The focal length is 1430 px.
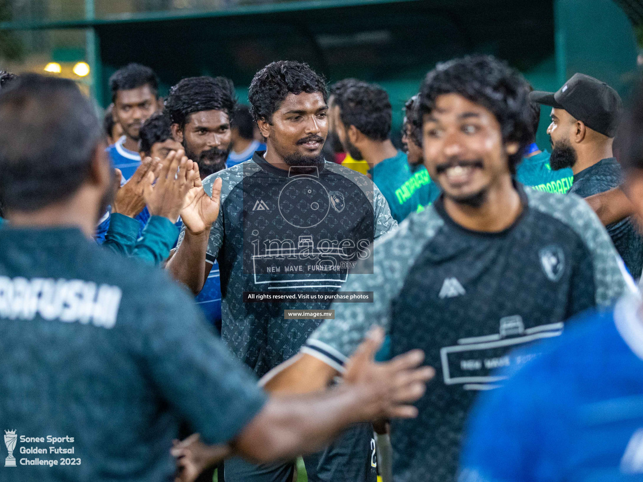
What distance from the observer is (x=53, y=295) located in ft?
9.68

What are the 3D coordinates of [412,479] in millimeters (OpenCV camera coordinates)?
(267, 698, 4175)

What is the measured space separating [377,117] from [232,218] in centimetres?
515

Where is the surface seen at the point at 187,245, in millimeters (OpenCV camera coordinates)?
(-613, 23, 6530)

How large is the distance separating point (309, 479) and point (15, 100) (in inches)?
165

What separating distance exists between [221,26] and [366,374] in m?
16.5

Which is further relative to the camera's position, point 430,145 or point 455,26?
point 455,26

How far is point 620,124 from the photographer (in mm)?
2967

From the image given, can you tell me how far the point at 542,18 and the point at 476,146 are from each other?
15.5 m

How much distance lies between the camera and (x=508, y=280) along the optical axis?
13.4 feet

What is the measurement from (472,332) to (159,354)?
4.65 ft

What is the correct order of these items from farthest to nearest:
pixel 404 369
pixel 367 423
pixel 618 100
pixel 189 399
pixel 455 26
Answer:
pixel 455 26 → pixel 618 100 → pixel 367 423 → pixel 404 369 → pixel 189 399

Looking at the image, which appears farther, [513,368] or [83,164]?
[513,368]

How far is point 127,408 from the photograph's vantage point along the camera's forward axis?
9.78 feet

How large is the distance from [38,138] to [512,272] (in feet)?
5.28

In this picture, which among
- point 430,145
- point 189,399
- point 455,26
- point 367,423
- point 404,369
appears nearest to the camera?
point 189,399

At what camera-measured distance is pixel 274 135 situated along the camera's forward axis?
731cm

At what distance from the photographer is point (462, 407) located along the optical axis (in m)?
4.13

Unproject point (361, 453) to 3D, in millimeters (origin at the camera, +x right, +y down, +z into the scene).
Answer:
(190, 1019, 6834)

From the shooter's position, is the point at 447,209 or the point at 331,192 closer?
the point at 447,209

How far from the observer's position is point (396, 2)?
17603 mm

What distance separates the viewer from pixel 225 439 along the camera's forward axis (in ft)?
9.75

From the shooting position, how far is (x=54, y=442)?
297 cm
